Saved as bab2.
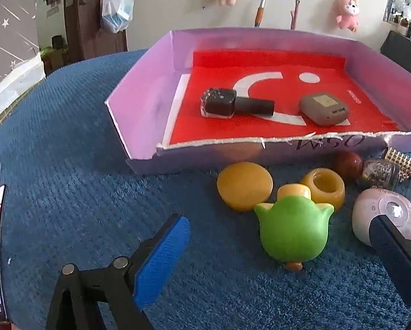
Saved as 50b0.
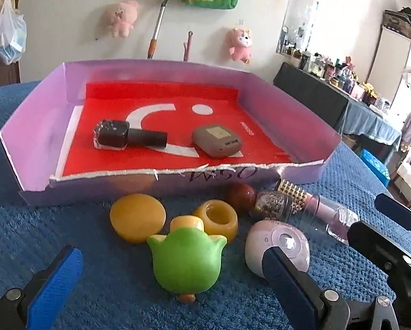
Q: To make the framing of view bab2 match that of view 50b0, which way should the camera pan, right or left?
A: right
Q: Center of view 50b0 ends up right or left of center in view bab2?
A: right
